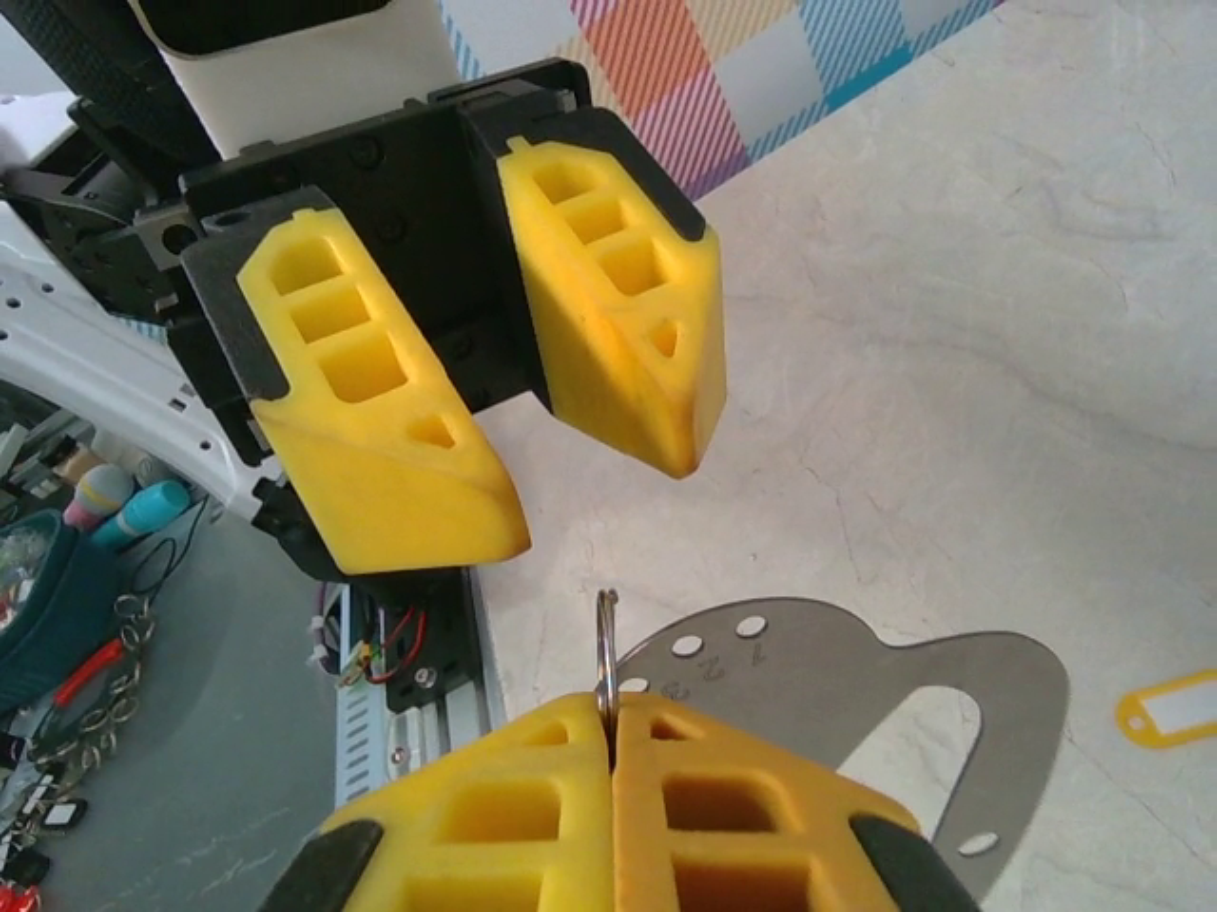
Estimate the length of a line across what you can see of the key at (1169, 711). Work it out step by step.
Real span ≈ 2.3 cm
Opposite edges: (1162, 684), (1179, 744)
Span in the image = √((1179 - 1162)² + (744 - 684)²) = 62 px
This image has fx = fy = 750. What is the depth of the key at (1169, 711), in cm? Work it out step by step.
Depth = focal length × real span / span in the image = 750 × 2.3 / 62 = 27.8 cm
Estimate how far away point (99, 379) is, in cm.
39.6
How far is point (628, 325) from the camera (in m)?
0.113
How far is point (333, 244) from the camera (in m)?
0.121
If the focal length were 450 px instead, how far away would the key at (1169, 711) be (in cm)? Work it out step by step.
Depth = focal length × real span / span in the image = 450 × 2.3 / 62 = 16.7 cm
